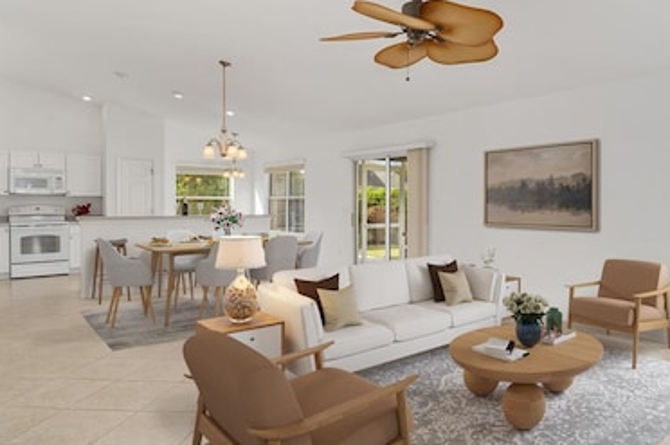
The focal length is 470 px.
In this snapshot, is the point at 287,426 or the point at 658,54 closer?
the point at 287,426

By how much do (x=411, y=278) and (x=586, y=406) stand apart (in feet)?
6.17

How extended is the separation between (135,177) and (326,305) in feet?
24.7

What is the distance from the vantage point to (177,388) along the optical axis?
12.0 ft

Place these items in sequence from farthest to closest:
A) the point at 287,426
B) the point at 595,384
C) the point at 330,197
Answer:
1. the point at 330,197
2. the point at 595,384
3. the point at 287,426

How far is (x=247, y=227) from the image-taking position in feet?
28.6

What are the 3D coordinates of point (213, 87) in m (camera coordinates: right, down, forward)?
(-1.65, -1.95, 7.21)

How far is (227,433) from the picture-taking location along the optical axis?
6.63ft

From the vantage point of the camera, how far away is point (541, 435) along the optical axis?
2538mm

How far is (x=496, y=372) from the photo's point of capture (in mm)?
2571

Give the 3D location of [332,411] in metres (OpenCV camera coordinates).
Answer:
(0.01, 0.67, 1.72)

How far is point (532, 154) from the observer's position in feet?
17.0

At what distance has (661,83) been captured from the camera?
154 inches

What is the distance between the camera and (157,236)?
7.72 meters

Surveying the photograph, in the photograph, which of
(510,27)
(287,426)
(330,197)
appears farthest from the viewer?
(330,197)

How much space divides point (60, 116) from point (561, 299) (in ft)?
31.0

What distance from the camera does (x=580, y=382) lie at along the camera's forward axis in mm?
3196

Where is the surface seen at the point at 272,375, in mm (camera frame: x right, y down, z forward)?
(-188, 515, 1681)

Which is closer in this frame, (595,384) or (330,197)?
(595,384)

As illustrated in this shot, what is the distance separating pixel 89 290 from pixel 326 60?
4.54 metres

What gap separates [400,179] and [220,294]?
10.4 ft

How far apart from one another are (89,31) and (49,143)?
4.78 meters

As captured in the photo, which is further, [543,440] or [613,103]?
[613,103]
